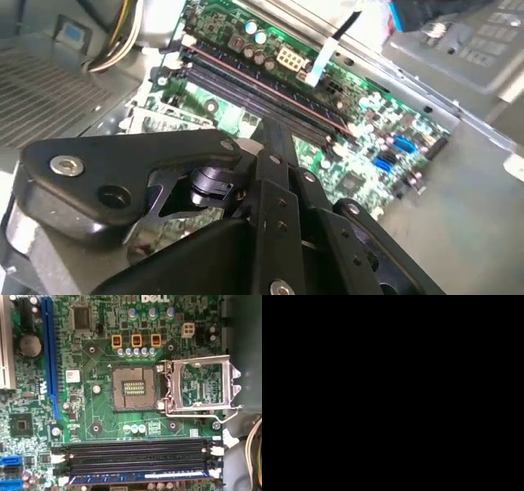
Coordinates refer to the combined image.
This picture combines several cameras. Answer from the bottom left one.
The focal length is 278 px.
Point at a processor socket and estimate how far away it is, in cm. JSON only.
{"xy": [133, 389], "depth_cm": 26.8}
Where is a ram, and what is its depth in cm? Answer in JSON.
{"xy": [139, 473], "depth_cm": 26.5}
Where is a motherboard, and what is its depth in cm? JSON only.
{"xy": [125, 354], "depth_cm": 26.4}
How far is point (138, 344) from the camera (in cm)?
26.1
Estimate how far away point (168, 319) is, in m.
0.26
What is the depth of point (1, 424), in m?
0.27
